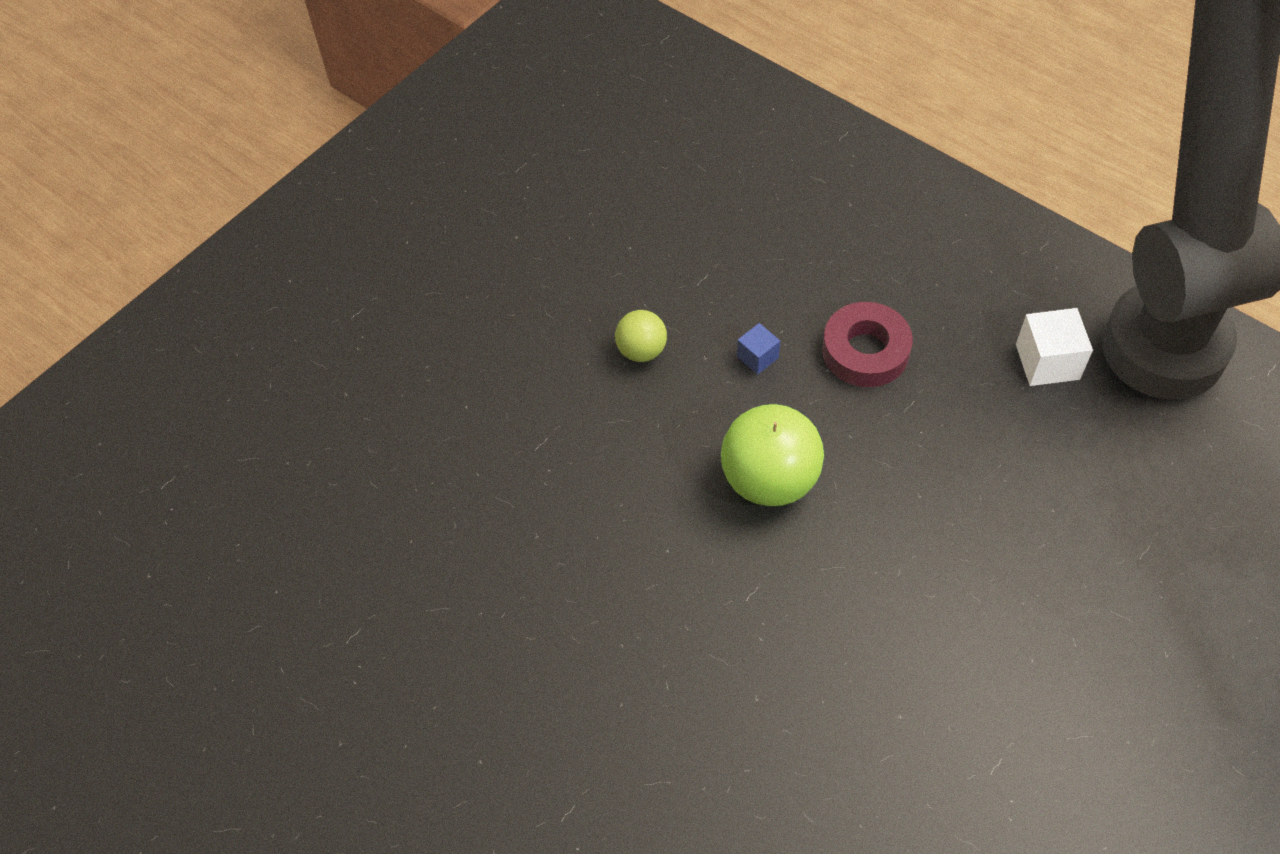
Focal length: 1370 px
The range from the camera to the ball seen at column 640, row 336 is 1039 mm.
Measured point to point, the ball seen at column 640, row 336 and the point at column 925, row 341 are 225 mm apart.
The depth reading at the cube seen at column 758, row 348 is 1045 mm.
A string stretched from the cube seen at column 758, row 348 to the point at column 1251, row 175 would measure 359 mm.
